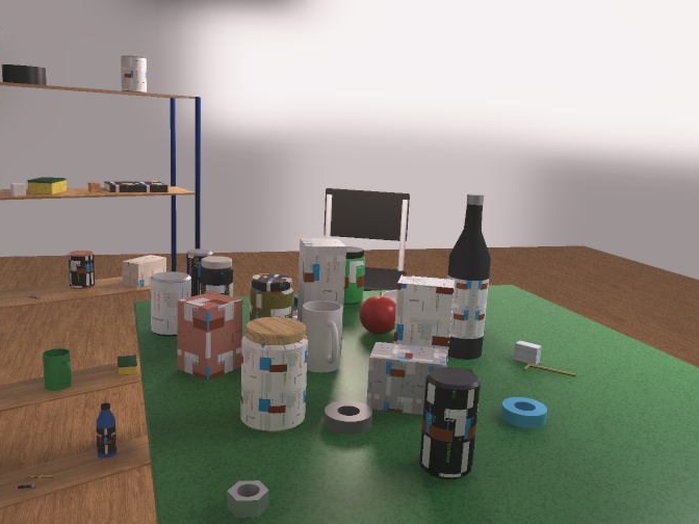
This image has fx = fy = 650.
- viewer distance to the bottle located at (x=469, y=284): 116.0 centimetres
- z offset the spot at (x=159, y=265) from the box located at (x=423, y=312): 109.1 centimetres
- the spot at (x=452, y=386)/the can located at (x=166, y=300) closer to camera: The spot at (x=452, y=386)
- farther one between the spot at (x=405, y=339) and the spot at (x=391, y=358): The spot at (x=405, y=339)
- depth at the spot at (x=432, y=296): 109.9 centimetres
